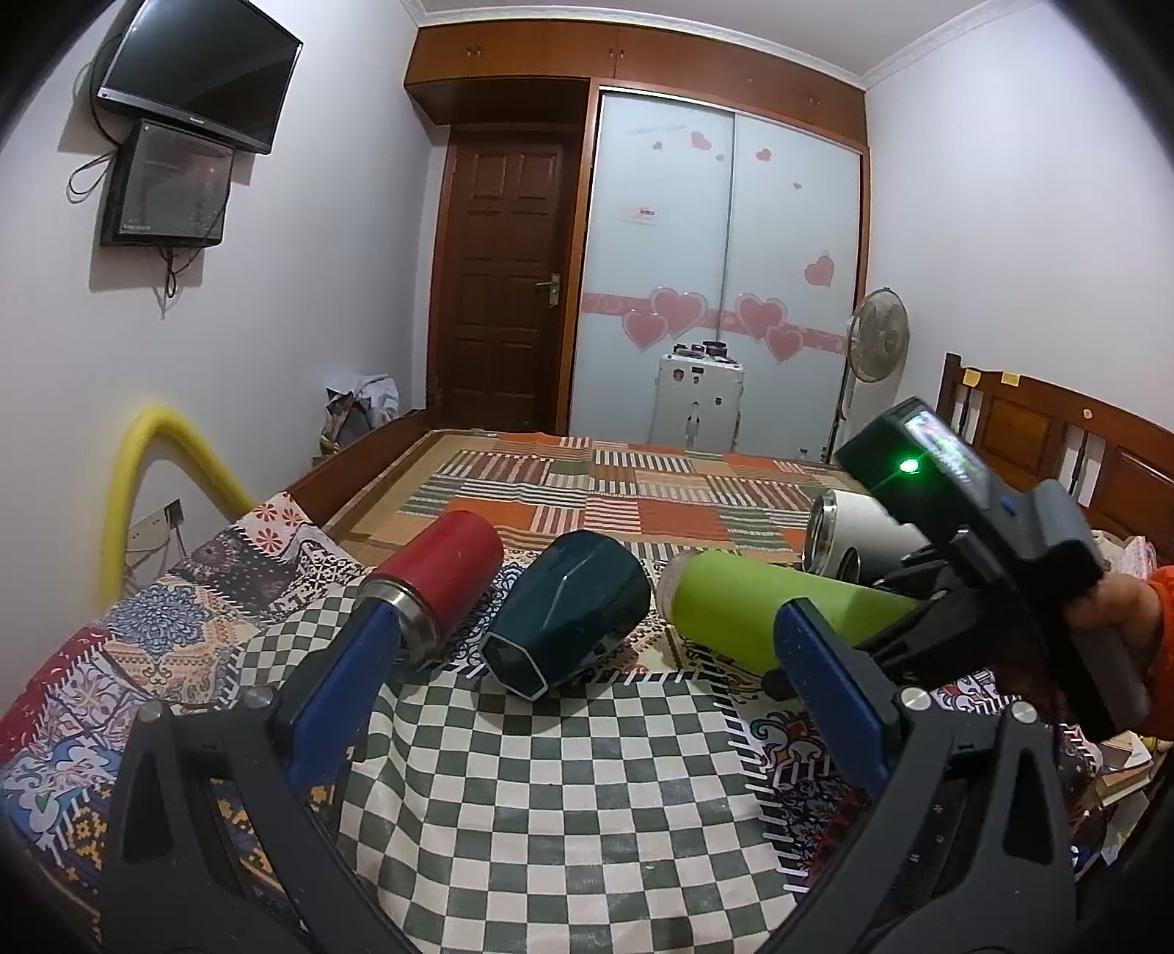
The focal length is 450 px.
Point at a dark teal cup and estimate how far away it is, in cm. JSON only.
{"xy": [572, 617], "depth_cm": 21.5}
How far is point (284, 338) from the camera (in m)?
1.31
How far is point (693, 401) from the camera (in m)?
1.83
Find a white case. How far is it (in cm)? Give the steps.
Pixel: (697, 396)
Edges: (655, 396), (739, 408)
Apparent span = sqrt((739 - 655)^2 + (408 - 396)^2) = 85 px
Physical span ≈ 35.9 cm
Distance from the camera = focal length * physical span / apparent span = 450 * 35.9 / 85 = 190.1 cm
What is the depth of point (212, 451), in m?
0.95
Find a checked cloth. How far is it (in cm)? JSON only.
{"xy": [544, 793], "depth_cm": 16.4}
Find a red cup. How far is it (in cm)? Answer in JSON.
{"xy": [440, 580], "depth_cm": 24.3}
